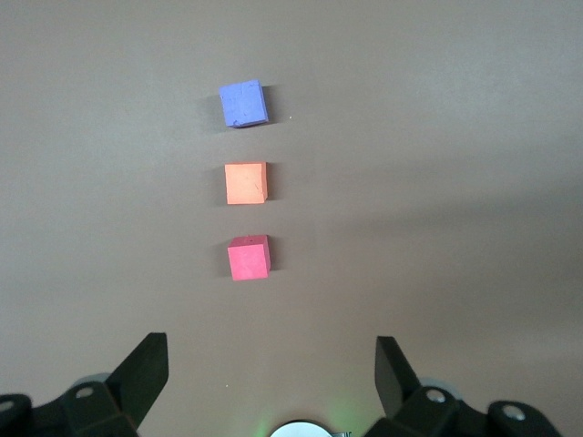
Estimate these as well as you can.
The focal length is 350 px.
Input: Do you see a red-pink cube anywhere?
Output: yes
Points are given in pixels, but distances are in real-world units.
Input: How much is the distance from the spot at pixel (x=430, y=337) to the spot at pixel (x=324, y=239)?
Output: 0.284 m
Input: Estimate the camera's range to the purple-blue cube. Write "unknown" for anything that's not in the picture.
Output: 0.532 m
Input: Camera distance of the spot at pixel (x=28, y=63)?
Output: 0.576 m
